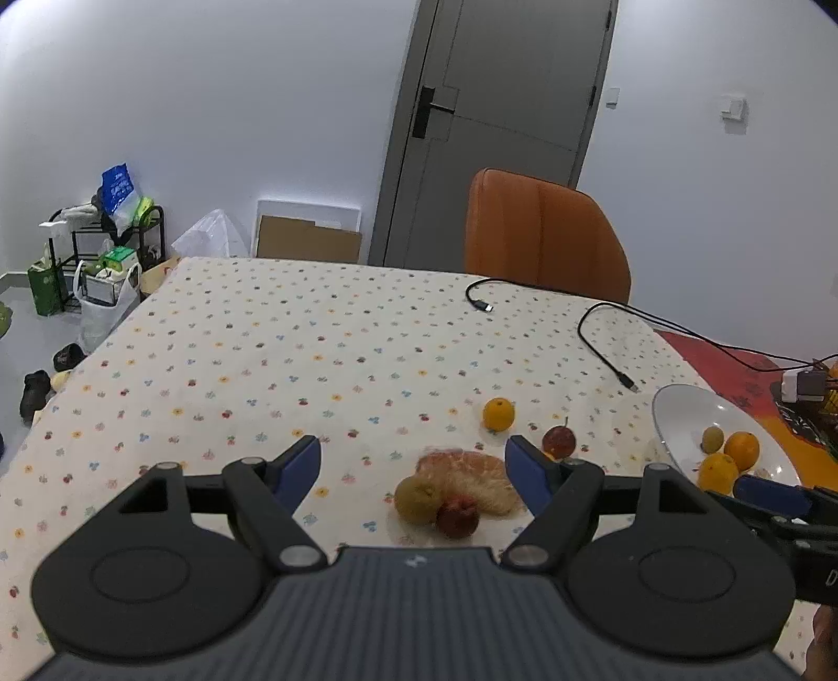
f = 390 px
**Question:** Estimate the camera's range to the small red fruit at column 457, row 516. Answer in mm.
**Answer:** 198 mm

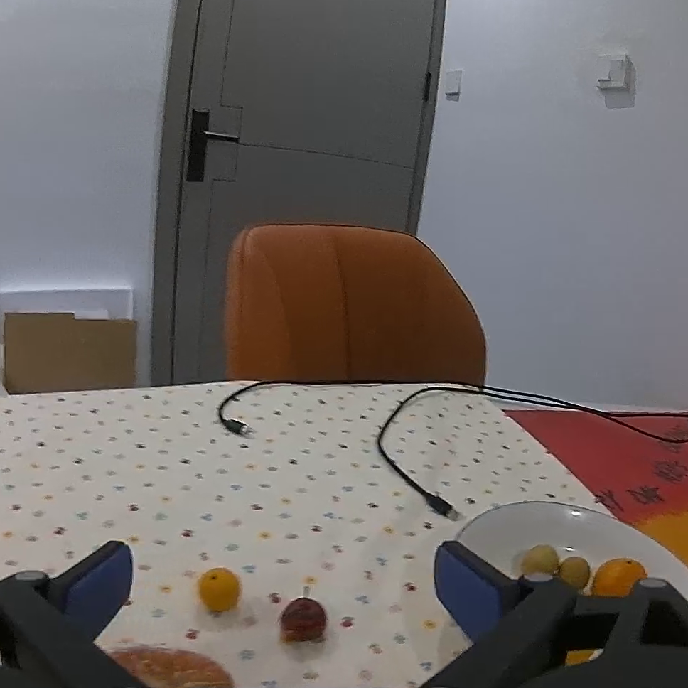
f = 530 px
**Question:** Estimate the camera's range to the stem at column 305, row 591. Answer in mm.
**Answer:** 312 mm

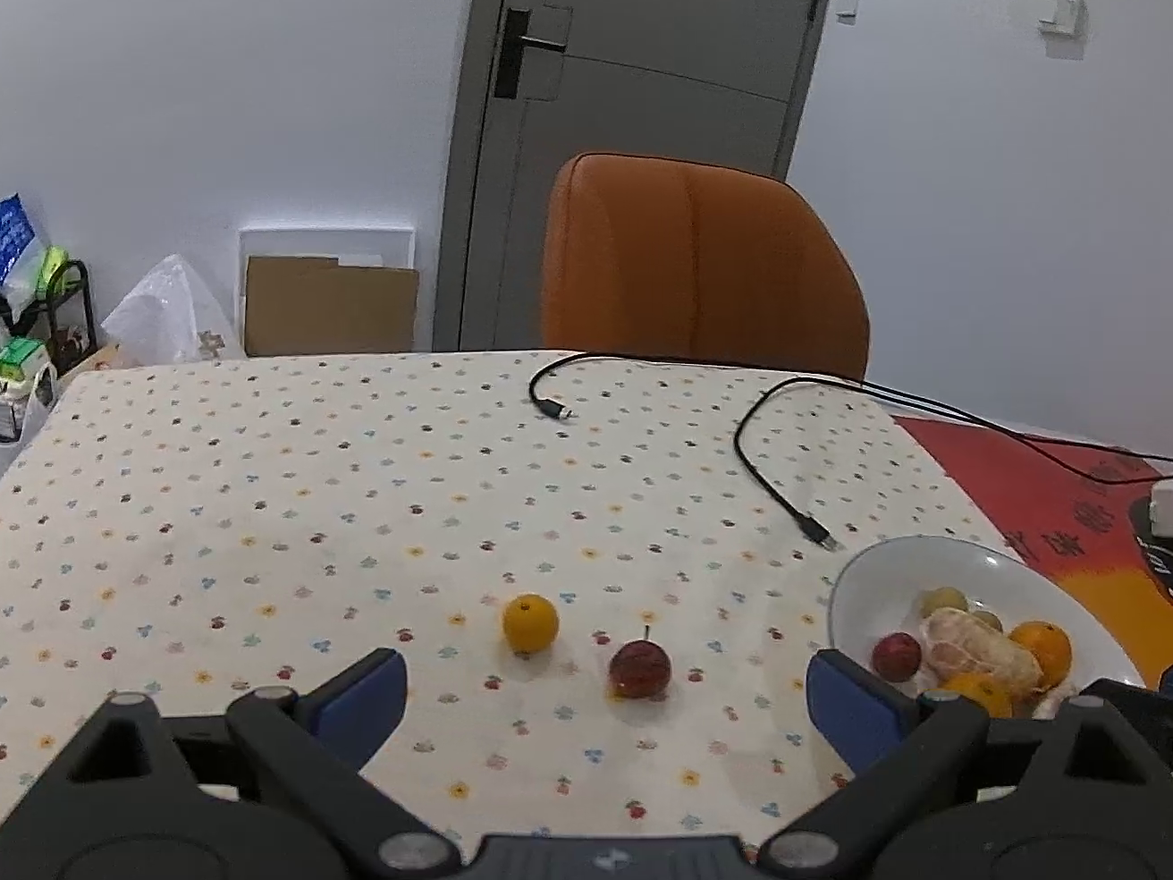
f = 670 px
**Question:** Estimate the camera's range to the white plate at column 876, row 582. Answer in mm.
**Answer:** 324 mm

